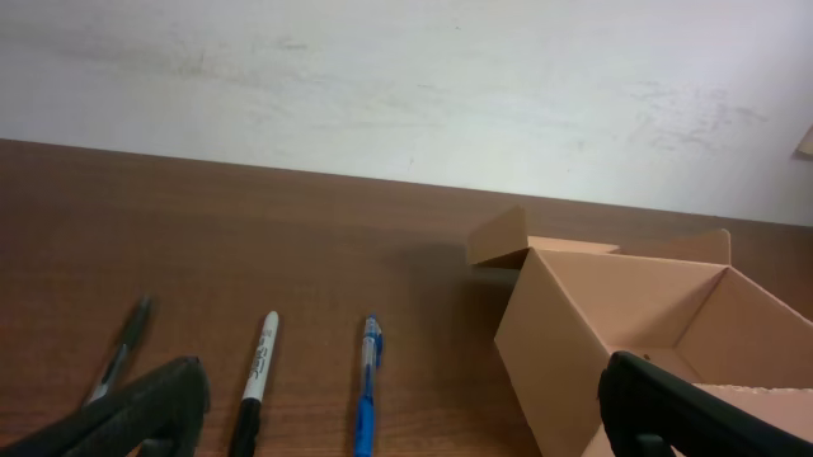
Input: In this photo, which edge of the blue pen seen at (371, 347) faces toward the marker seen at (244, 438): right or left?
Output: Left.
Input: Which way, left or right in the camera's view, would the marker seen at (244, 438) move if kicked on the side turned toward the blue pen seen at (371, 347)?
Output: Left.
